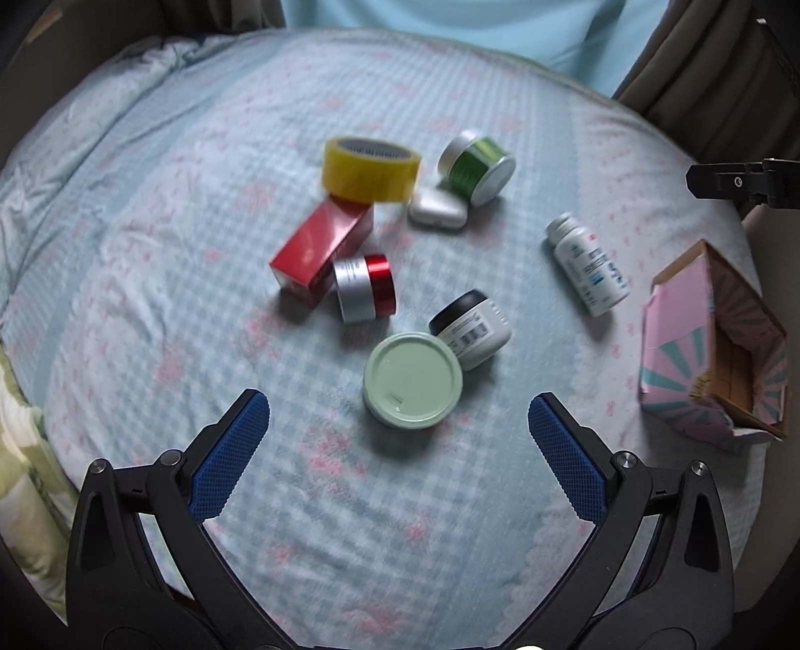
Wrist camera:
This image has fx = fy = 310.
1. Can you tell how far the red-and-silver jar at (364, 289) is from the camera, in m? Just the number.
0.218
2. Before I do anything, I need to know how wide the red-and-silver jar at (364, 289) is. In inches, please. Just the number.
1.7
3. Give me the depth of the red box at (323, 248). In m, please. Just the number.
0.232
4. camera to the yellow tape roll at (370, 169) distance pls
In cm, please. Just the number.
23.7
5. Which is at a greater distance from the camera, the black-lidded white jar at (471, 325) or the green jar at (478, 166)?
green jar
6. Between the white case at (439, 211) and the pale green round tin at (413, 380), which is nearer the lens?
pale green round tin
